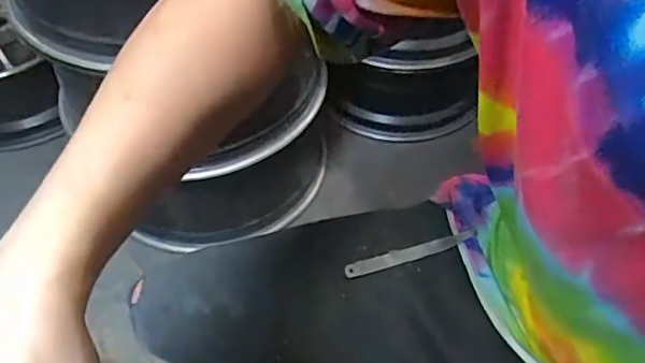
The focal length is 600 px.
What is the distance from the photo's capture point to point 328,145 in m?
1.211

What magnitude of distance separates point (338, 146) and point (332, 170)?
0.166ft

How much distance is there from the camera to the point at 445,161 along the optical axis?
124.4 cm

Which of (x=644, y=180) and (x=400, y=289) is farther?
(x=400, y=289)

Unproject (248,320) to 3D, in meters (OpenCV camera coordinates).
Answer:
(-0.066, 0.126, 0.545)

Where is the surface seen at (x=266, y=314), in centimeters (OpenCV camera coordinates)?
(-5.1, 11.9, 54.2)

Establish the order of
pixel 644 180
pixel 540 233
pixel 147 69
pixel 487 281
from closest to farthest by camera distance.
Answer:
1. pixel 644 180
2. pixel 147 69
3. pixel 540 233
4. pixel 487 281

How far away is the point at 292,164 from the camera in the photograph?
1.173 meters

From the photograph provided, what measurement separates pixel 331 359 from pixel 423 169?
2.467 feet

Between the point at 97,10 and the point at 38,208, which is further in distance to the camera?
the point at 97,10

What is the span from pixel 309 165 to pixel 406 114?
235 mm

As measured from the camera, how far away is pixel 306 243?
1.897 ft

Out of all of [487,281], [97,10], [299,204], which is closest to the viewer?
[487,281]

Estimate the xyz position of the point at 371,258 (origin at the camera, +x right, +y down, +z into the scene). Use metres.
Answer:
(0.044, 0.068, 0.537)

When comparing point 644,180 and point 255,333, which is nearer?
point 644,180

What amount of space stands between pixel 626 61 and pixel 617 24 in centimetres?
1.6

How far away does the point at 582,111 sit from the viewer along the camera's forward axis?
0.922 feet

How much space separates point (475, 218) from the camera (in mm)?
555

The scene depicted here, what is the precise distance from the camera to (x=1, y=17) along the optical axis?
125.2 centimetres

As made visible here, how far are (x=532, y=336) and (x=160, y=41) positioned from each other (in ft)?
1.154

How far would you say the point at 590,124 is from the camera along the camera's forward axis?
0.277 meters

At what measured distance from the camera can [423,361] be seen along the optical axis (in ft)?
1.675

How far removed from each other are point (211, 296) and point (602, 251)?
0.346 m
